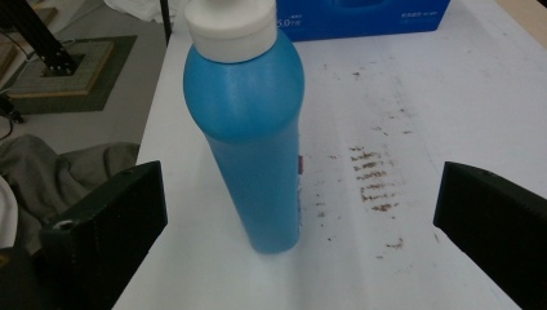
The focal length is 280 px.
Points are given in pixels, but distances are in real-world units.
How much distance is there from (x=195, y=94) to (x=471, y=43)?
41.6 centimetres

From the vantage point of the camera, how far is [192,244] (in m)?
0.240

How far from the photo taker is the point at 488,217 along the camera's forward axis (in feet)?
0.243

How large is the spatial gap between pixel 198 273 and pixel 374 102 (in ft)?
0.835

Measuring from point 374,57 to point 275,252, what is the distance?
0.284m

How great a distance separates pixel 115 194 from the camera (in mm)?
69

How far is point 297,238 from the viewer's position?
22.5 cm

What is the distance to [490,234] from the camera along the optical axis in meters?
0.074

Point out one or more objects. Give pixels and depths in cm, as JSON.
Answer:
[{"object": "bottle", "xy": [249, 136], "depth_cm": 11.0}]

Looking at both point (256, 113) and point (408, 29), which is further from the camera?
point (408, 29)

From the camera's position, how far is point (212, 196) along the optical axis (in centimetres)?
26.5

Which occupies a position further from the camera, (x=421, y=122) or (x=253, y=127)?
(x=421, y=122)

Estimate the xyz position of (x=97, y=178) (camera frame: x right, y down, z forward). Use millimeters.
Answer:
(-235, 32, 374)

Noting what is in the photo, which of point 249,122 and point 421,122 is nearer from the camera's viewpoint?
point 249,122

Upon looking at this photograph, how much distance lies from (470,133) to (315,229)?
0.636ft

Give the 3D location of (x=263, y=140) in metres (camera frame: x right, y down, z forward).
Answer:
(-0.004, -0.006, 0.113)

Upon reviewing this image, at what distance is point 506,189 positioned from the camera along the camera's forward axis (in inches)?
2.83

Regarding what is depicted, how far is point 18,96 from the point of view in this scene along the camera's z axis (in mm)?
1389
